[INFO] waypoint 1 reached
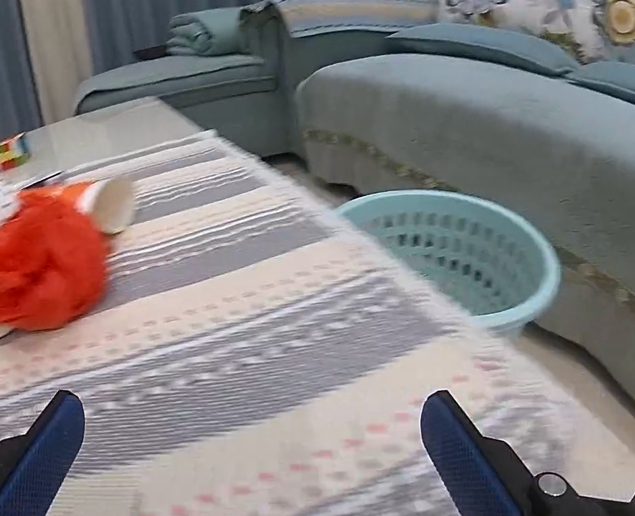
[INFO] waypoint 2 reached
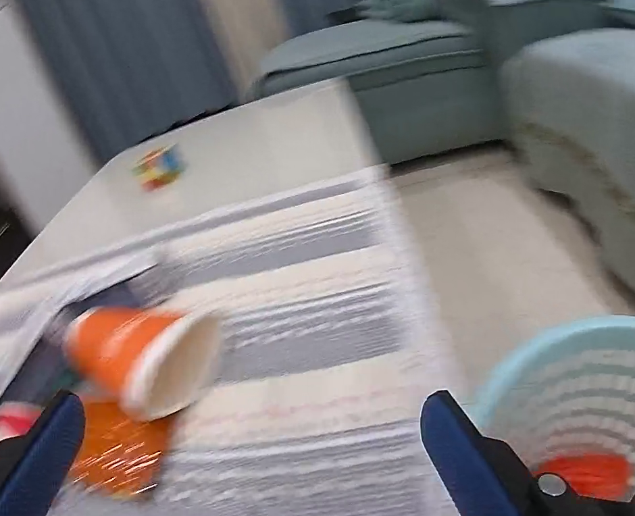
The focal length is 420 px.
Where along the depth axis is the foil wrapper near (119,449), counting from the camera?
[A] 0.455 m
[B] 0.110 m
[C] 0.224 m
C
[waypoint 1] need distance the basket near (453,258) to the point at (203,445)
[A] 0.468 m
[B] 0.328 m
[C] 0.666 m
A
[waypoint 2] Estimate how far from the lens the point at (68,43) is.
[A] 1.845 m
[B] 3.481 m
A
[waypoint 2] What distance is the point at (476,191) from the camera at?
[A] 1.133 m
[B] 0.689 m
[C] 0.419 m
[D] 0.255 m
A
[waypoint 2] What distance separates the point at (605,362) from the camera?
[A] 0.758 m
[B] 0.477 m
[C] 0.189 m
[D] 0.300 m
D
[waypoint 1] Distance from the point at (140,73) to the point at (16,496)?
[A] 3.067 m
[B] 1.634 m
B
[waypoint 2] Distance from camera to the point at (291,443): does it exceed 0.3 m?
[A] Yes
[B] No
B
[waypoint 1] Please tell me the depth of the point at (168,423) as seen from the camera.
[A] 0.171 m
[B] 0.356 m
A
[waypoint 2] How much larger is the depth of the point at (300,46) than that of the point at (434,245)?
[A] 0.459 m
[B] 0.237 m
A
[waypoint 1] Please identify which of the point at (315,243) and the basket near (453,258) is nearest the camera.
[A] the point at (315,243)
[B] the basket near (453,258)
A
